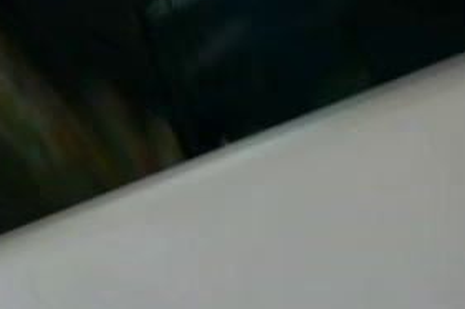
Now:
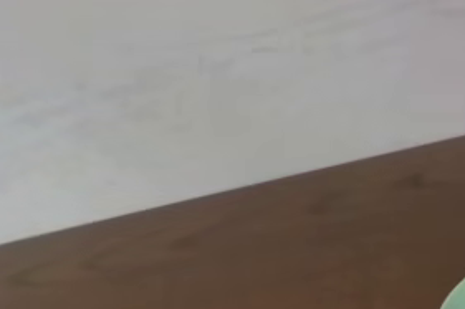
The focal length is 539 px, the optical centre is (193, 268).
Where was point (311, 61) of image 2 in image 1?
out of view
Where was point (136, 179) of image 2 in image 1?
out of view
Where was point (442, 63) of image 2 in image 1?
out of view
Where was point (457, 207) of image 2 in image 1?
out of view
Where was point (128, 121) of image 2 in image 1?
out of view
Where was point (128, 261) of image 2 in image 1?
out of view
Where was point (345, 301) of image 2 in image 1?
out of view
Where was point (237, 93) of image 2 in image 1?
out of view
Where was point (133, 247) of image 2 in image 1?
out of view
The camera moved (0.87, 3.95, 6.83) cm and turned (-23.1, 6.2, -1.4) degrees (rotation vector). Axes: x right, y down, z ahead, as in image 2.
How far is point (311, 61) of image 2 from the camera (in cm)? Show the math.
In image 1: out of view, so can't triangulate
Estimated depth ≈ 53.5 cm
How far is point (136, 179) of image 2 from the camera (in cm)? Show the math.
In image 1: out of view, so can't triangulate
Estimated depth ≈ 62.1 cm
